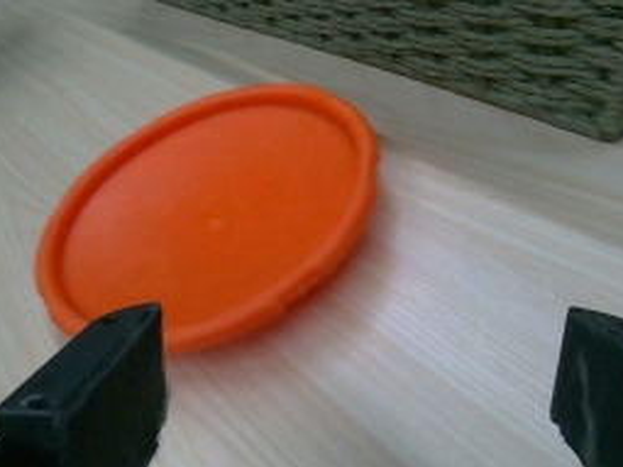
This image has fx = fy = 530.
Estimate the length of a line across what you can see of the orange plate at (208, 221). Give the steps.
Actual size ≈ 14.5 cm
Edges: (47, 303), (375, 139)
Apparent size = √((375 − 47)² + (303 − 139)²) = 367 px
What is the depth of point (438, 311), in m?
0.179
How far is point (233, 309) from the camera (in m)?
0.181
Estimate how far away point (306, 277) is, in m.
0.184
